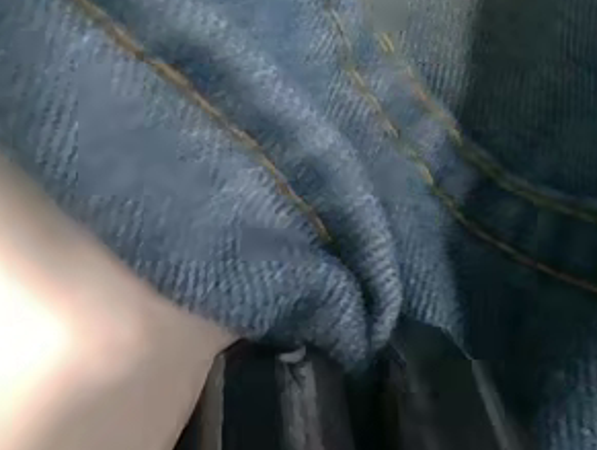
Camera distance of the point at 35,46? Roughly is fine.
71 millimeters.
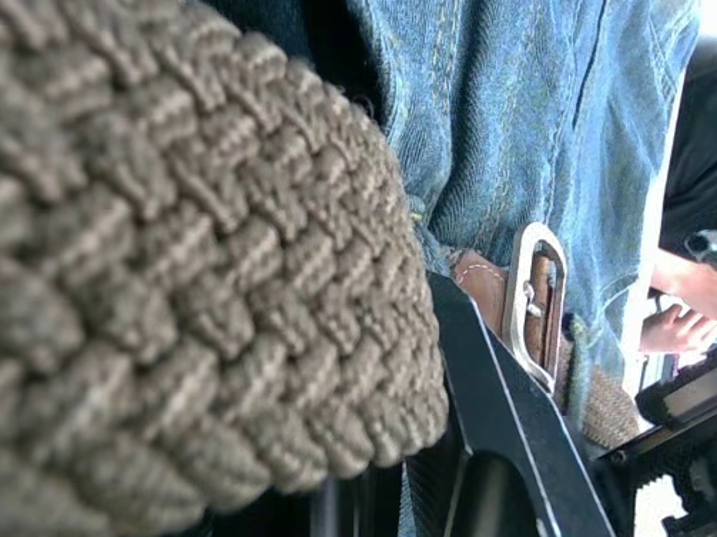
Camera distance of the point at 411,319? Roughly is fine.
62 millimeters.
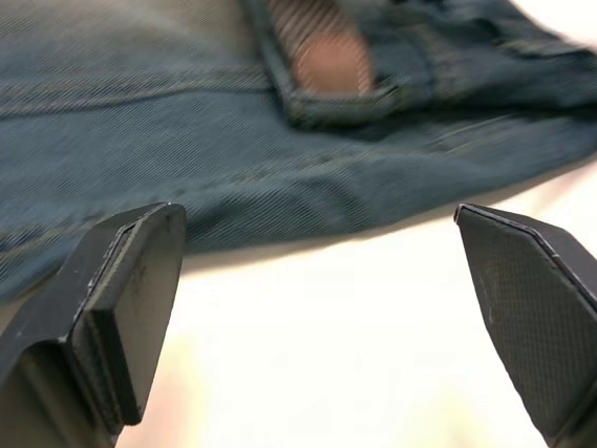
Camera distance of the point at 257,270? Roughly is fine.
143 millimeters.
